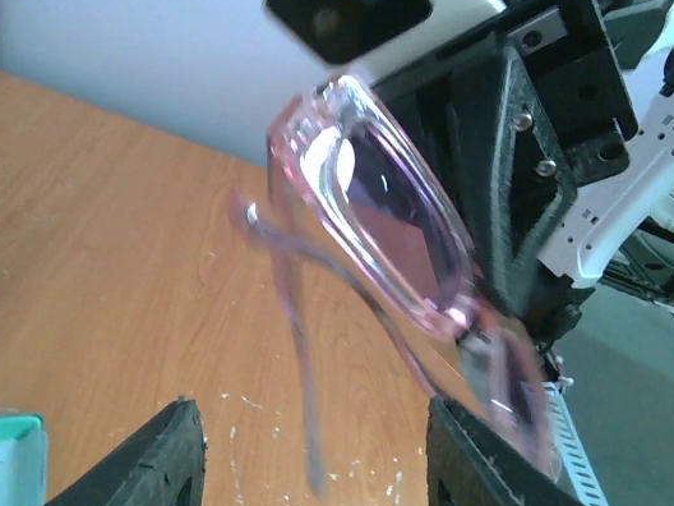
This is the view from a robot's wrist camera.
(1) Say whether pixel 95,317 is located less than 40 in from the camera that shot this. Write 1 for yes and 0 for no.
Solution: 1
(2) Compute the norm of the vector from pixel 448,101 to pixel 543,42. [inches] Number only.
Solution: 1.4
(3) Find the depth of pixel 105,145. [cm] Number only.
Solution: 63.5
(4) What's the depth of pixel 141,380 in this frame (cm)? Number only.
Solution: 40.2
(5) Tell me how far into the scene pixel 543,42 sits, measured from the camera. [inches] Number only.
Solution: 6.6
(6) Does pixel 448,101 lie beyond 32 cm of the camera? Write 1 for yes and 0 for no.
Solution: 0
